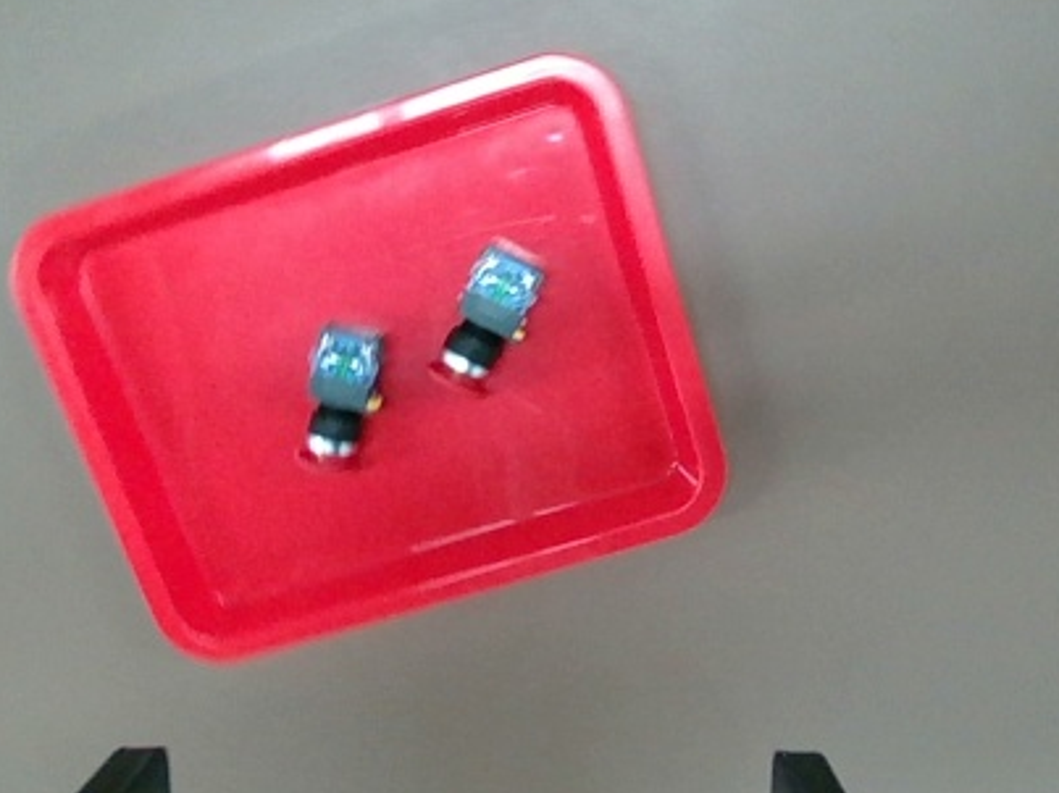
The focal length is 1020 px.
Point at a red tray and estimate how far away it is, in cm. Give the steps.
Location: (177, 298)
Endpoints: (84, 456), (672, 275)
Apparent size = √((672 − 84)² + (456 − 275)²) = 615 px
True size ≈ 33.2 cm
Distance = focal length × true size / apparent size = 1020 × 33.2 / 615 = 55.1 cm
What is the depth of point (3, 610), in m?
0.604
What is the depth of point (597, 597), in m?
0.603
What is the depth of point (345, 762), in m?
0.628
